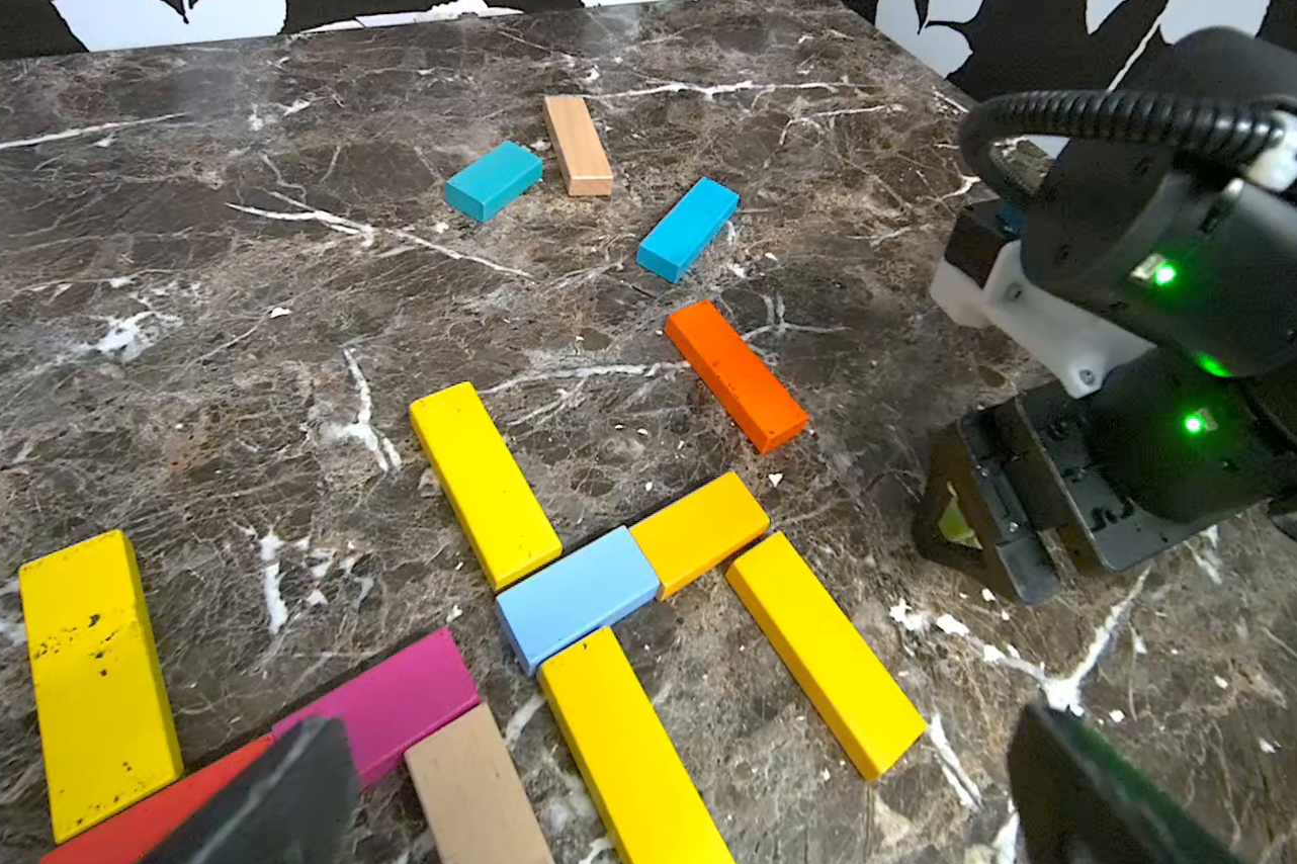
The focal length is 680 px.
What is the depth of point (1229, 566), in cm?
37.0
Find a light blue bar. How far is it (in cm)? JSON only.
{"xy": [579, 596], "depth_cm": 26.9}
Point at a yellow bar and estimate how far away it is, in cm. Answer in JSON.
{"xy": [96, 680], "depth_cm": 21.9}
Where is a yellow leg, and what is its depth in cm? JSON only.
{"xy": [827, 653], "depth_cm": 27.7}
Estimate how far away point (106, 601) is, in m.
0.233
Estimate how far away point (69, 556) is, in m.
0.240
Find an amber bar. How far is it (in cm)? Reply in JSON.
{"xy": [700, 531], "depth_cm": 29.9}
